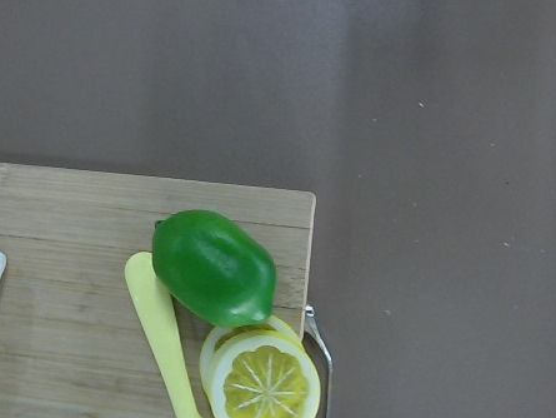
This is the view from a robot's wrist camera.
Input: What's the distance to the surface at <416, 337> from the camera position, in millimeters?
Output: 328 millimeters
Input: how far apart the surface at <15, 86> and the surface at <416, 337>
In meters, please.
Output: 0.282 meters
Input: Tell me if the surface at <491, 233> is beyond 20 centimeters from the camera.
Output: yes
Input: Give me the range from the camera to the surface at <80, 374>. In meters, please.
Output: 0.323 meters
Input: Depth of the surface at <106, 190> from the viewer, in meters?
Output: 0.329 meters
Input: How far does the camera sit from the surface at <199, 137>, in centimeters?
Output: 34.1 centimeters
